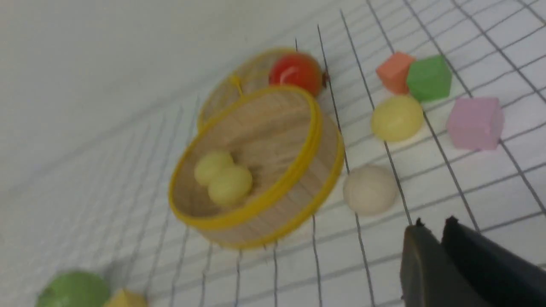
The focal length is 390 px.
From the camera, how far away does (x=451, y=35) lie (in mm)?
488

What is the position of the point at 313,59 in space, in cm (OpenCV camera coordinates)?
(4.4, -13.7, 52.5)

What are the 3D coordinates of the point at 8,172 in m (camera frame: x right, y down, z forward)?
(-0.808, 0.035, 1.149)

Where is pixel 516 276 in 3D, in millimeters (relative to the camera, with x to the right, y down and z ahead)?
(50, 25, 83)

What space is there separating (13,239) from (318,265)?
3.202 feet

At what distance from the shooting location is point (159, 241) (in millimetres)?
633

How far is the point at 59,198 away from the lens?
3.303 ft

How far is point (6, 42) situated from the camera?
2.691 feet

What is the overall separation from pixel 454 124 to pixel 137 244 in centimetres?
54.9

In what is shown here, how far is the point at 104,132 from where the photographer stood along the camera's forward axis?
99.7cm

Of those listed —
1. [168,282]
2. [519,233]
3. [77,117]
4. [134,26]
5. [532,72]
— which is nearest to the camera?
[519,233]

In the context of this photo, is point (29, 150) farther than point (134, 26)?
Yes

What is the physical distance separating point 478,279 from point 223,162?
1.431 ft

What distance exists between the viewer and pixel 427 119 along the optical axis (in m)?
0.428

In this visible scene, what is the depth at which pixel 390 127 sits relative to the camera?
42.0cm

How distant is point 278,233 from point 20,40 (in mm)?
747

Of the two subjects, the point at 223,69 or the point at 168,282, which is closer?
the point at 168,282

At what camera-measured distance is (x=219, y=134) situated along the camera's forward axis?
55.6 centimetres

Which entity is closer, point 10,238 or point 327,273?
point 327,273

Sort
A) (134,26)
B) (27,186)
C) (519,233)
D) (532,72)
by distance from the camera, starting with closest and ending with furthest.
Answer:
(519,233) → (532,72) → (134,26) → (27,186)

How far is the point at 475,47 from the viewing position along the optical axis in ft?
1.477

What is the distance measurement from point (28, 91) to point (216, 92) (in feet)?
1.656

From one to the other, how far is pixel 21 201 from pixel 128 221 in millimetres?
642
